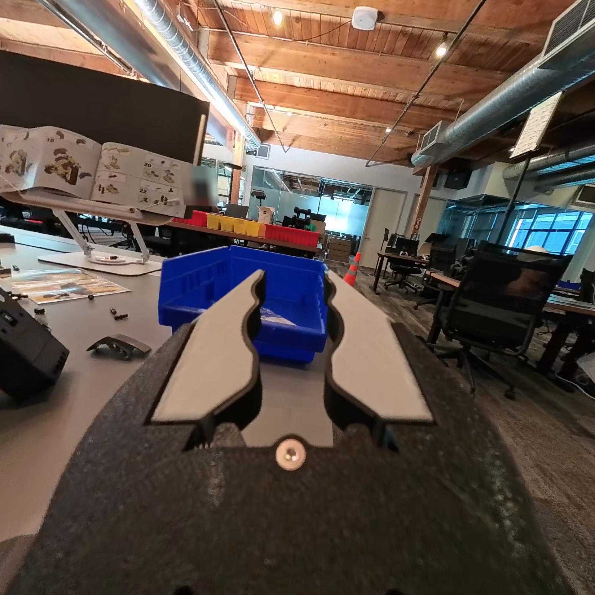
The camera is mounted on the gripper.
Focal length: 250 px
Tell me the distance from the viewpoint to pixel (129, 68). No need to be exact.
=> ~4.6 meters
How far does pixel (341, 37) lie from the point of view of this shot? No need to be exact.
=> ~3.5 meters
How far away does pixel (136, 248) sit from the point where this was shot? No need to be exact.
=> ~3.2 meters
